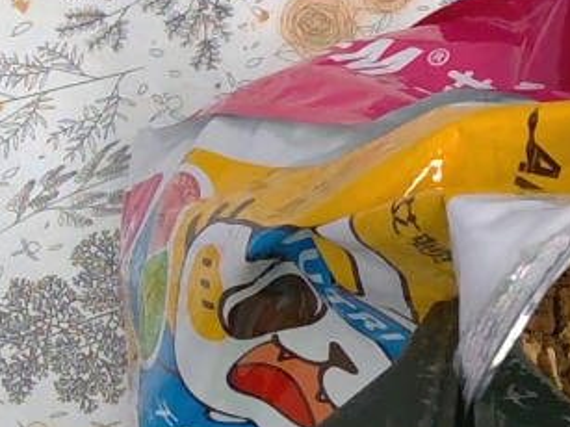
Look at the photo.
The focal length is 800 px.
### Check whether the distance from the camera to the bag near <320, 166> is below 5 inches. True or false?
false

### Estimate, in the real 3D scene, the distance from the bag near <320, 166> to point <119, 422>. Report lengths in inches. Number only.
11

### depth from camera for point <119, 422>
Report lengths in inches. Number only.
16

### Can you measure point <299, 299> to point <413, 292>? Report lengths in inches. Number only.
1

